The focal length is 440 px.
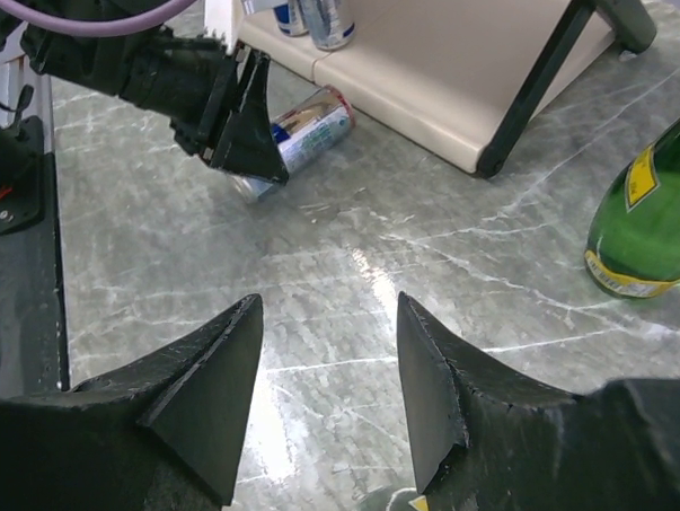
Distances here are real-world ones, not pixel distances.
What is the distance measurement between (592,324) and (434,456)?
288 millimetres

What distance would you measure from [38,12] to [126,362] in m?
0.269

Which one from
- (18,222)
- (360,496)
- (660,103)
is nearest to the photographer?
(360,496)

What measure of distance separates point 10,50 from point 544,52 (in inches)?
31.49

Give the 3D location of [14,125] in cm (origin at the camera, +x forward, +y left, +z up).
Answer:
(58.4, 43.4, 17.3)

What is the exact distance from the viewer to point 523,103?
0.360m

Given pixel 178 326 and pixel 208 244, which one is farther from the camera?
pixel 208 244

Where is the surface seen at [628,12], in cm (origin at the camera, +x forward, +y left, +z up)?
(35.5, -23.6, 19.9)

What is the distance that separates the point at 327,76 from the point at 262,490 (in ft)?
1.340

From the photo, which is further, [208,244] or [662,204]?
[208,244]

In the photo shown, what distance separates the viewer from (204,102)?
0.341m

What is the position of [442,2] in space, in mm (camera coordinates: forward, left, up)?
(511, -120, 296)

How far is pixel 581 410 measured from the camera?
0.038 meters

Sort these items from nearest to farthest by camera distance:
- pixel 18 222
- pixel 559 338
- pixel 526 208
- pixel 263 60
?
1. pixel 559 338
2. pixel 263 60
3. pixel 526 208
4. pixel 18 222

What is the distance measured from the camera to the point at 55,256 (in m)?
0.469

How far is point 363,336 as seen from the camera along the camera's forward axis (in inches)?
13.85

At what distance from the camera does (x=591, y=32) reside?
433 millimetres

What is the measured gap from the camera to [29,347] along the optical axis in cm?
41.2

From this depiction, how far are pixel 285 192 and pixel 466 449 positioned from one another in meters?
0.402

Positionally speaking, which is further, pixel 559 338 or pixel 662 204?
pixel 559 338

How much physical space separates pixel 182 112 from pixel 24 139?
1.228 ft

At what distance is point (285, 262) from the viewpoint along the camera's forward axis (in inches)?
15.86

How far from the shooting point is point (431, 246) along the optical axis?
0.380 m
